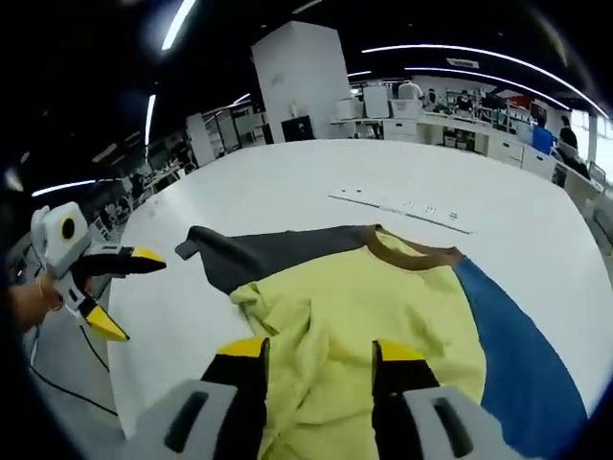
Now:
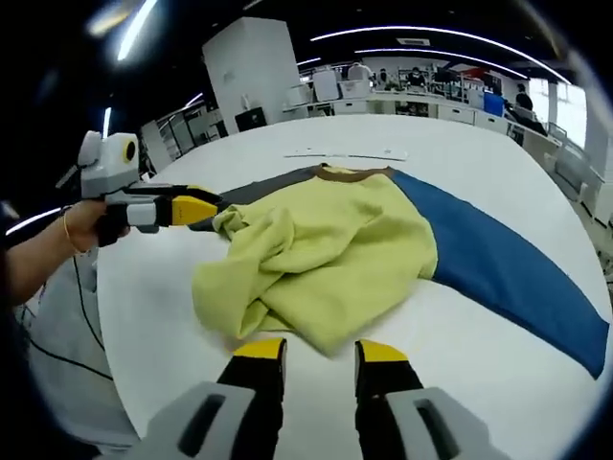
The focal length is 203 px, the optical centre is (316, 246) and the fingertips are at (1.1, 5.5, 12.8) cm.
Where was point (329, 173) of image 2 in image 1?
[383, 248]
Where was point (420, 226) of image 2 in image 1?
[477, 370]
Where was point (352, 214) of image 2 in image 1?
[406, 333]
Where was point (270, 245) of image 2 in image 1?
[297, 393]
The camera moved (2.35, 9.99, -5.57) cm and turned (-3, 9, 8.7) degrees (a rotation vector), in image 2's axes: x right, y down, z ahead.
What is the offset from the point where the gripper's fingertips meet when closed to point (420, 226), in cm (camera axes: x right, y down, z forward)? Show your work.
Same point in image 1: (477, 370)
Lens distortion: too large to triangulate
Depth ≈ 18.8 cm
Right of the camera ≈ 10.7 cm
Down from the camera ≈ -2.1 cm
From the fingertips = (right, down, depth) - fingertips = (10.7, -2.1, 18.8) - (1.1, 5.5, 12.8) = (9.6, -7.6, 6.0) cm
Between the fingers? no
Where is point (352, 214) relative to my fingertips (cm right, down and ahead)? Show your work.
Same point in image 1: (406, 333)
Lens distortion: too large to triangulate
Depth ≈ 23.6 cm
Right of the camera ≈ 4.3 cm
Down from the camera ≈ -3.9 cm
From the fingertips = (right, down, depth) - fingertips = (4.3, -3.9, 23.6) - (1.1, 5.5, 12.8) = (3.2, -9.4, 10.8) cm
Between the fingers? no
